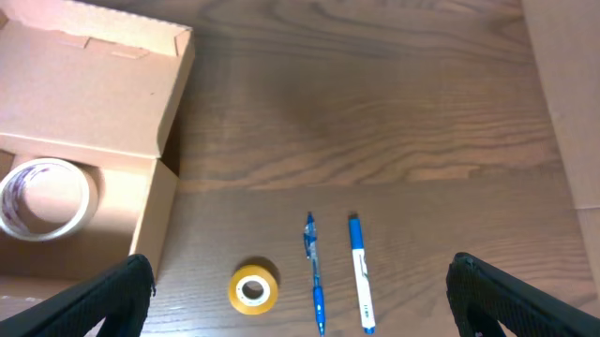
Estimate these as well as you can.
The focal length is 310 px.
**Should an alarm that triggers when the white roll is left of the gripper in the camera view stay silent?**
No.

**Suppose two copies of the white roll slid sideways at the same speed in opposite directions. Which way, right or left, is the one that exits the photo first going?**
Left.

